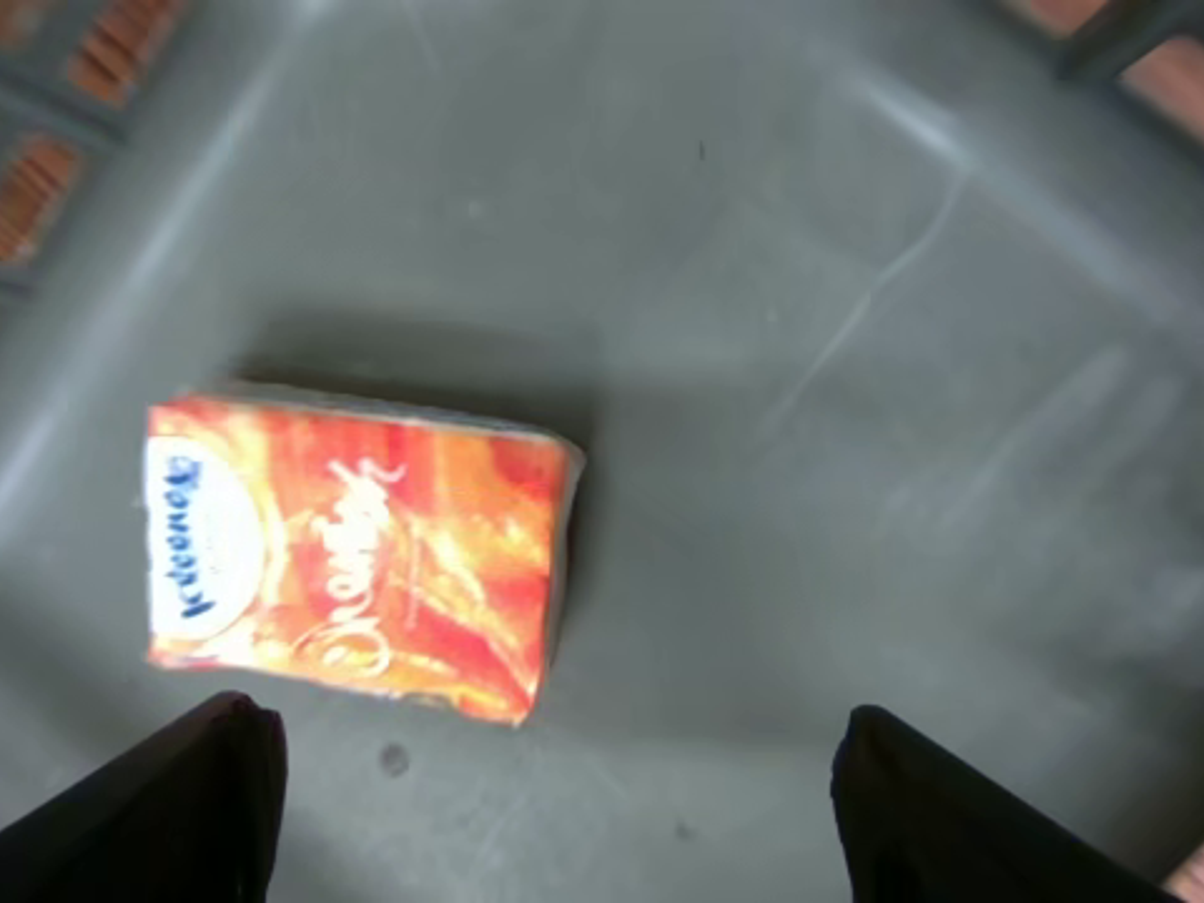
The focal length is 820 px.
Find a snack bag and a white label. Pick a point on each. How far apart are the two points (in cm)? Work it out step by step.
Snack bag: pixel (357, 517), depth: about 14.1 cm
White label: pixel (206, 538), depth: about 14.4 cm
Difference across the image: about 2.8 cm
Depth difference = 14.4 - 14.1 = 0.3 cm
Straight-line distance = sqrt(difference across the image^2 + depth difference^2) = sqrt(2.8^2 + 0.3^2) = 2.8 cm
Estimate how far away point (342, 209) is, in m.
0.162
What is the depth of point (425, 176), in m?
0.160
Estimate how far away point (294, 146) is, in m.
0.162
